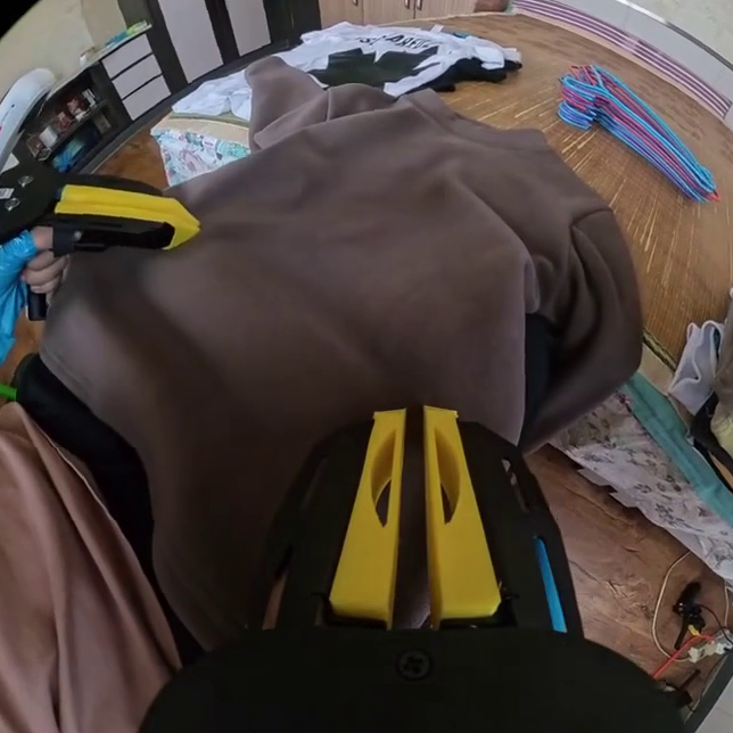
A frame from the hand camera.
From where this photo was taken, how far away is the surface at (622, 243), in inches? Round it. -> 13
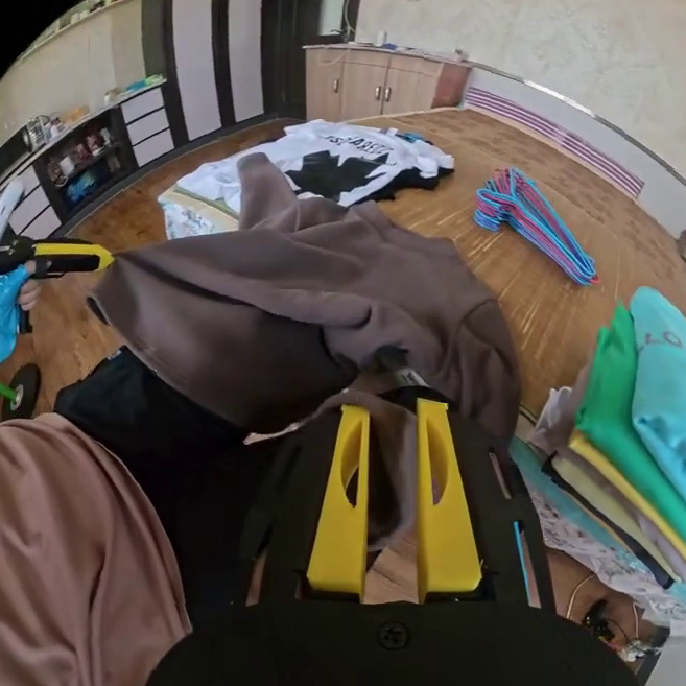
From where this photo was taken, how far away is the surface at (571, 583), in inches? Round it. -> 24
